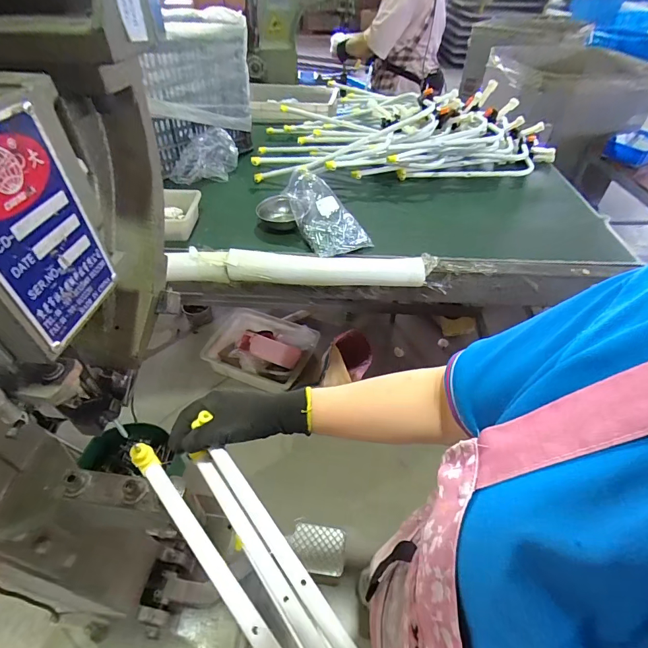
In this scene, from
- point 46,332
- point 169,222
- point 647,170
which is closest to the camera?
point 46,332

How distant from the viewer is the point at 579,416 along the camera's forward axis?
0.640ft

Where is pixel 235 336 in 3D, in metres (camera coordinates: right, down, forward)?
(-0.403, 0.059, 1.702)

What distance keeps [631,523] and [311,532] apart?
1.122 meters

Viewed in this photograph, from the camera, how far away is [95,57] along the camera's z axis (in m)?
0.202

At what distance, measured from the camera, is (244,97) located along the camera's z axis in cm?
129.1

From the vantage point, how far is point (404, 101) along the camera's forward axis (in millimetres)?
1508

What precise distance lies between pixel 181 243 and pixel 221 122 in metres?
0.501

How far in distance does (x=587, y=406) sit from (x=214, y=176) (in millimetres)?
1328

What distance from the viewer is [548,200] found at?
1.259m

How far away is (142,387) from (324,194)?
1.225 metres

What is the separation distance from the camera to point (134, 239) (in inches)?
11.48

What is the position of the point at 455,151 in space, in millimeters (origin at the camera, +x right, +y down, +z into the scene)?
(470, -615, 1326)

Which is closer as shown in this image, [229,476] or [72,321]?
[72,321]

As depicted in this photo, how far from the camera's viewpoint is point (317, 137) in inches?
53.26

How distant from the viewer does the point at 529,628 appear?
0.546 feet

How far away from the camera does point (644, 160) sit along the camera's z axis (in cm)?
213.8

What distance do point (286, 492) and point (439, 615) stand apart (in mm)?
1275

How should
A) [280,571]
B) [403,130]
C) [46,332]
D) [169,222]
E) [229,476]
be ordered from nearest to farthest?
[46,332] < [280,571] < [229,476] < [169,222] < [403,130]

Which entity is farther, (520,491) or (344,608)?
(344,608)

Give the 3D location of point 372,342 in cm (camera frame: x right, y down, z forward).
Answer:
(26.3, 10.2, 201.7)

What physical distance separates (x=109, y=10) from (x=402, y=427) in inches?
15.71

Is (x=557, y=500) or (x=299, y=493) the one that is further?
(x=299, y=493)
